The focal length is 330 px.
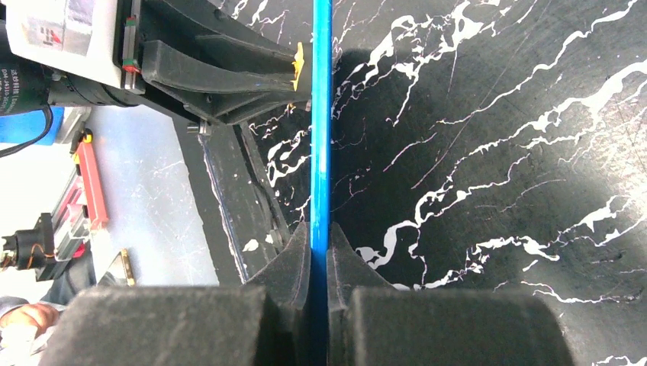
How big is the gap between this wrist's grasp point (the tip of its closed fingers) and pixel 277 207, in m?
0.23

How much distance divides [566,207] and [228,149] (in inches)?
14.16

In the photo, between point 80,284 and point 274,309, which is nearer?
point 274,309

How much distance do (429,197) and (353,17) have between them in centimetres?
18.1

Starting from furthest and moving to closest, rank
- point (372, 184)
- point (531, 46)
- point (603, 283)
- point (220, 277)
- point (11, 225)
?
point (11, 225) → point (220, 277) → point (372, 184) → point (531, 46) → point (603, 283)

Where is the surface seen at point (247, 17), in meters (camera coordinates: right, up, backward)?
(-0.094, 0.208, -0.404)

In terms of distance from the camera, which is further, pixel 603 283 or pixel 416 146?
pixel 416 146

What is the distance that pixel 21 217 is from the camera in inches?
38.25

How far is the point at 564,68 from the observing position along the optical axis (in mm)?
205

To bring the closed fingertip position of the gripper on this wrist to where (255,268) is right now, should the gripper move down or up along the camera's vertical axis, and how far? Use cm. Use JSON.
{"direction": "down", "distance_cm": 8.0}

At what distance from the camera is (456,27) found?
9.70 inches

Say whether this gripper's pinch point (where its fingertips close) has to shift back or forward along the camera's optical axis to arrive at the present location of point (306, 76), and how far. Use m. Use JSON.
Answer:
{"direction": "forward", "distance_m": 0.092}

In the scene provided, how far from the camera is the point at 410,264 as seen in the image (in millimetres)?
268

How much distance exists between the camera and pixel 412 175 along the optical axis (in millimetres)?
268

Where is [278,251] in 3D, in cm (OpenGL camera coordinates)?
(-5.2, -7.3, -37.2)

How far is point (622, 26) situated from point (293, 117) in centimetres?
26.4

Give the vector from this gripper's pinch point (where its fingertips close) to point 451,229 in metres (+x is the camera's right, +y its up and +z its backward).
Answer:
(0.103, -0.015, -0.099)

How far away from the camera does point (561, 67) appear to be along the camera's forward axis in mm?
206

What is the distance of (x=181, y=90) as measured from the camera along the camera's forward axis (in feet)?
0.69

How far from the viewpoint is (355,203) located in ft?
0.99

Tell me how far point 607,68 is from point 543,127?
0.146ft

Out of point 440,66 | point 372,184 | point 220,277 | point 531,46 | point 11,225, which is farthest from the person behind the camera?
point 11,225

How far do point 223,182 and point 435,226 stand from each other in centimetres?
28.2

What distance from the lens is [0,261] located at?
83.0 centimetres

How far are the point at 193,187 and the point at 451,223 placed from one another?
1.208 ft

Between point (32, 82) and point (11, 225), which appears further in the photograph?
point (11, 225)

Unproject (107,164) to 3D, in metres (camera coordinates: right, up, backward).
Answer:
(-0.466, 0.047, -0.704)
